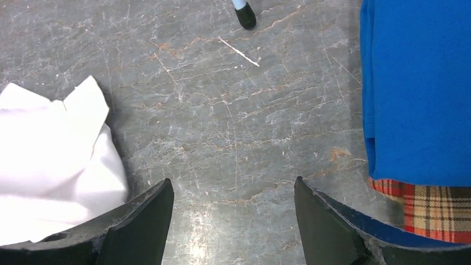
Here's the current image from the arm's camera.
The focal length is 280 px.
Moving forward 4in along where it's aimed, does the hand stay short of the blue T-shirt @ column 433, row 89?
no
